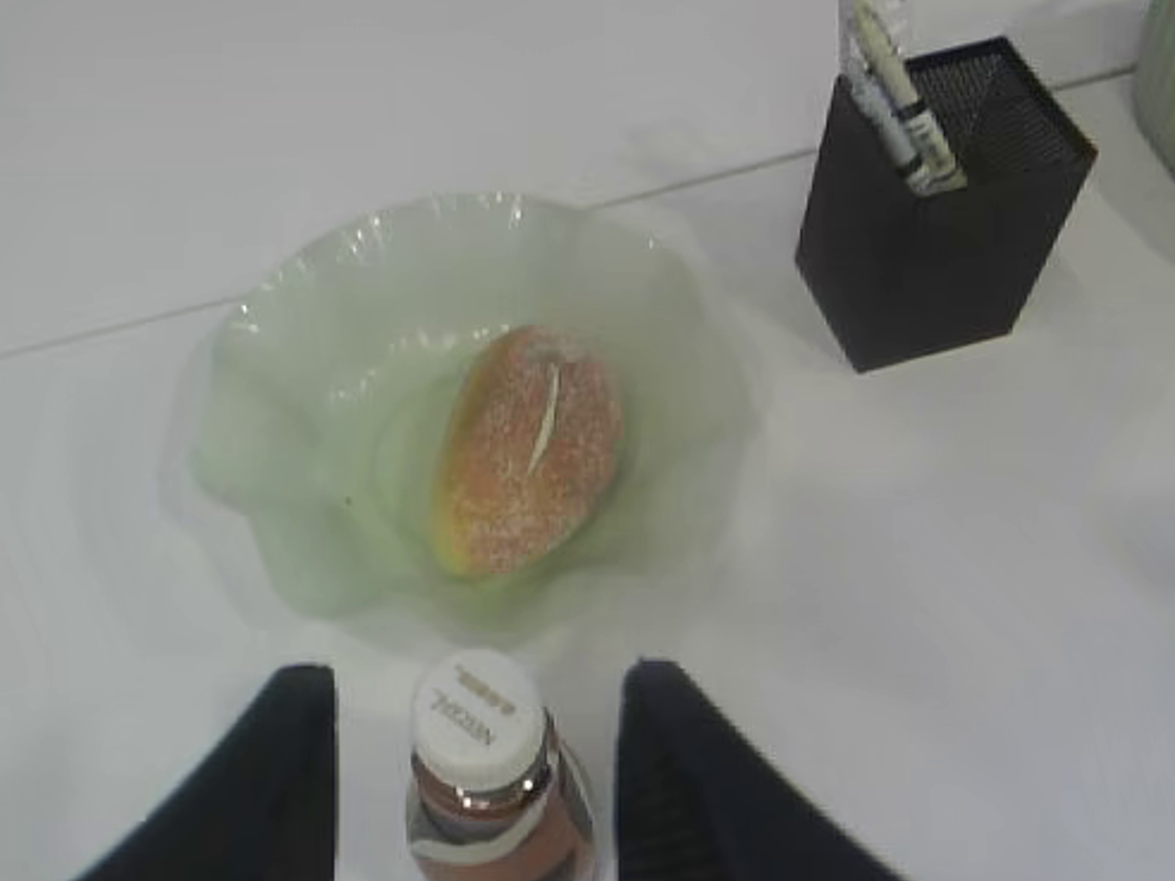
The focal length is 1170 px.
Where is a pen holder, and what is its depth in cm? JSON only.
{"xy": [944, 206], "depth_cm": 42.9}
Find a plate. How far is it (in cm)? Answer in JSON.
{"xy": [261, 421], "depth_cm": 48.4}
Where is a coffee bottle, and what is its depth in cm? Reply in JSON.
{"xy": [502, 824], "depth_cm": 29.8}
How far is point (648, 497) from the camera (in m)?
0.460
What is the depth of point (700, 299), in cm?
47.6
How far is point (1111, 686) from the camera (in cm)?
42.8
